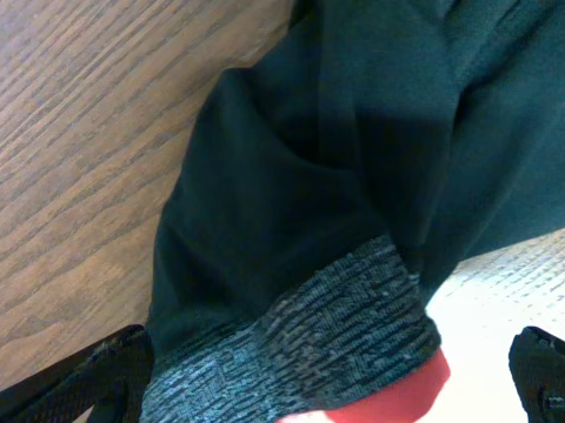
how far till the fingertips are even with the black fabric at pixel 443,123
Roughly 2.8 in.
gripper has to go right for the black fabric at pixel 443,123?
Yes.
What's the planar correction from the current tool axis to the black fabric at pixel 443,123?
Right by 1.6 in / up by 1.6 in.
